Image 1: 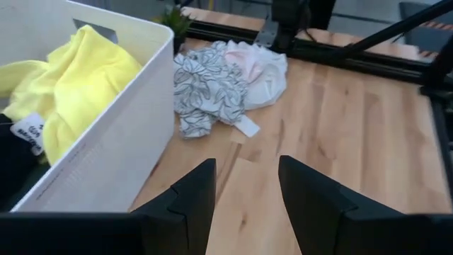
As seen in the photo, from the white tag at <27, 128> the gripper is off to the right.
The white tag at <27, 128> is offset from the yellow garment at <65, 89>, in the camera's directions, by 4.2 cm left, 4.9 cm down and 0.8 cm back.
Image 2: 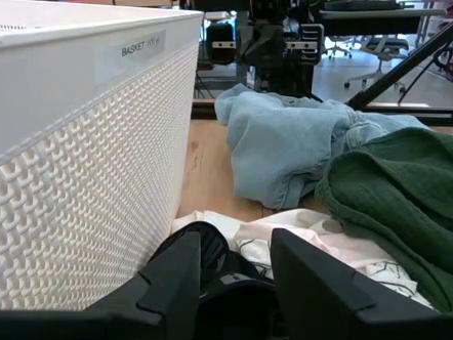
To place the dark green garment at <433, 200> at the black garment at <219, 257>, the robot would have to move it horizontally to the left in the image.
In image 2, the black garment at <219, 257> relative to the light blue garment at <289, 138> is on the left.
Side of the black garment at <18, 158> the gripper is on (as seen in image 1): right
